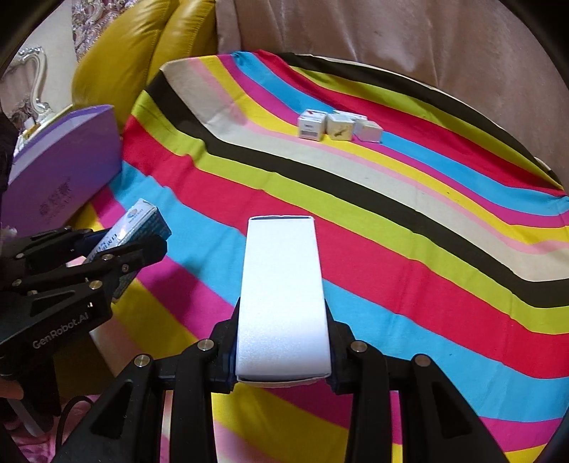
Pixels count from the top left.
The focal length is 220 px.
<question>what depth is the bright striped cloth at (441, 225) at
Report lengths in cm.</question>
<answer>23.4 cm</answer>
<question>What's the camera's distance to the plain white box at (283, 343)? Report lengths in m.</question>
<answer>0.076 m</answer>
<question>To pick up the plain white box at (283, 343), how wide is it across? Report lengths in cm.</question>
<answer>3.4 cm</answer>
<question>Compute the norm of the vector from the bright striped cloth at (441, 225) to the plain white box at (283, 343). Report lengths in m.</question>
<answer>0.269 m</answer>
